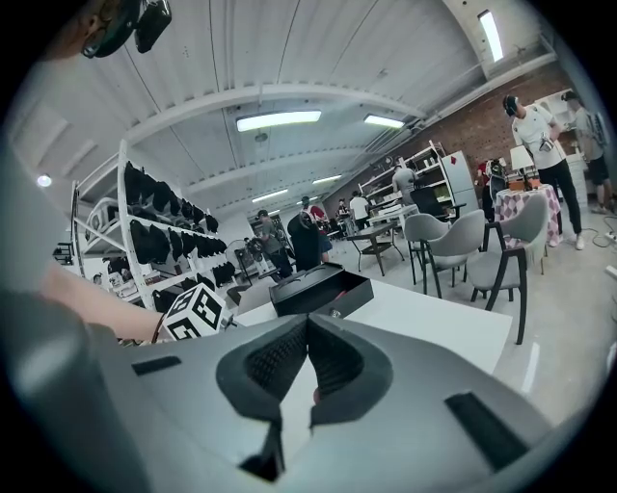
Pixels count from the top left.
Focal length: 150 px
The point at (372, 185): how much farther than the point at (363, 142)? (Unit: m) Tell me briefly. -> 0.9 metres farther.
How far from the camera would you say the point at (189, 251) is? (Unit: m) Tell me briefly. -> Its depth is about 1.1 metres.
Which is closer to the camera if you compare the point at (259, 191) and the point at (314, 155)? Tell me briefly. -> Going with the point at (314, 155).
So how far is the point at (363, 142) from the point at (267, 289)? (Unit: m) Tell me briefly. -> About 4.6 metres, straight-line.
Which is more close to camera, the point at (201, 165) or the point at (267, 289)? Tell me briefly. -> The nearer one is the point at (267, 289).
how far between the point at (372, 185) and the point at (259, 191)
(Unit: m) Tell me briefly. -> Around 3.7 metres.
In the actual world, the point at (314, 155) is how far from the point at (189, 251)? (Unit: m) Tell me briefly. -> 3.5 metres or so.
